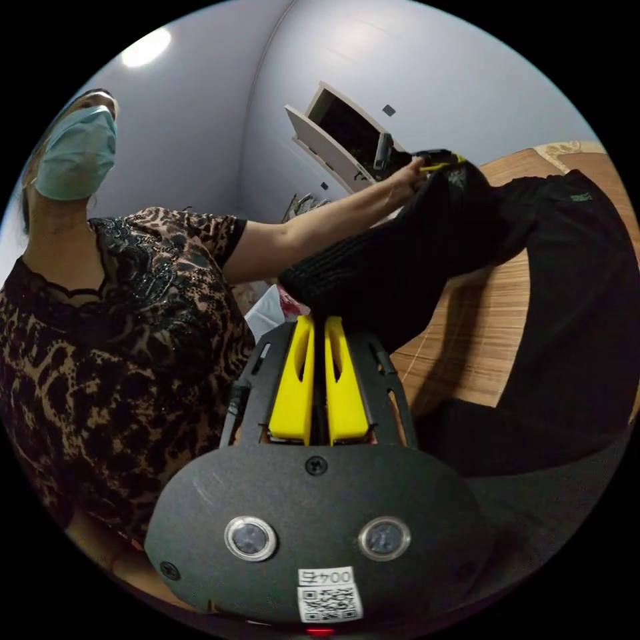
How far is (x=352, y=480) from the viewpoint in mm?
42
